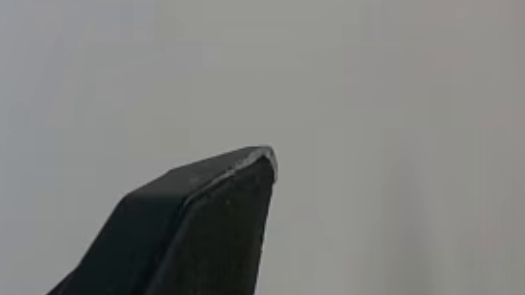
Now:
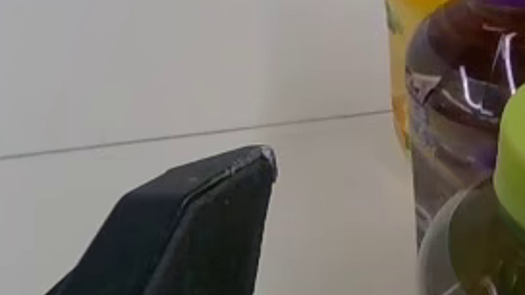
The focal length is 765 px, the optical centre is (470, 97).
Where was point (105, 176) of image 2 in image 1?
out of view
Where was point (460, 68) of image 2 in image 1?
out of view
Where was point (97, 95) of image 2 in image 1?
out of view
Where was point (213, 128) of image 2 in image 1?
out of view
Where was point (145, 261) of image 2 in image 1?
on the gripper
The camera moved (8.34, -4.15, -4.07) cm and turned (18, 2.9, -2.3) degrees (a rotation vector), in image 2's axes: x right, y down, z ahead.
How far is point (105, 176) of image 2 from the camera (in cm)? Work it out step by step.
Same point in image 1: out of view, so can't triangulate
Depth: about 32.9 cm
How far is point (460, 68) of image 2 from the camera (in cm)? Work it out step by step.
Same point in image 1: out of view, so can't triangulate
Depth: about 19.9 cm
